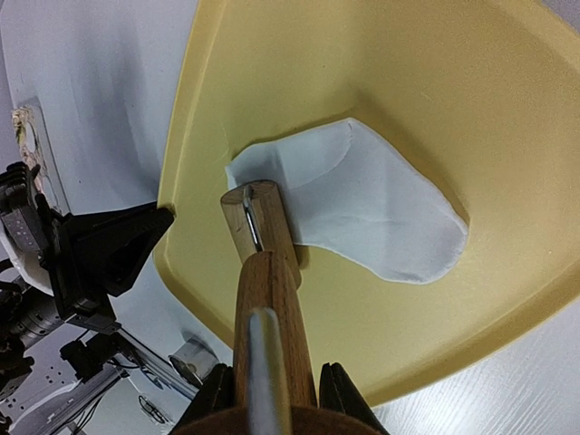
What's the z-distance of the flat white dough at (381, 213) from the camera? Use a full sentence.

The flat white dough at (381, 213) sits 136 millimetres from the camera.

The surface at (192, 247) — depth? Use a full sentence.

Judging by eye, the surface at (192, 247) is 243 millimetres from the camera.

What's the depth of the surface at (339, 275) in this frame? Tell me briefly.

The surface at (339, 275) is at a depth of 170 millimetres.

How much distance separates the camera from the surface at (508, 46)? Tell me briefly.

The surface at (508, 46) is at a depth of 79 millimetres.

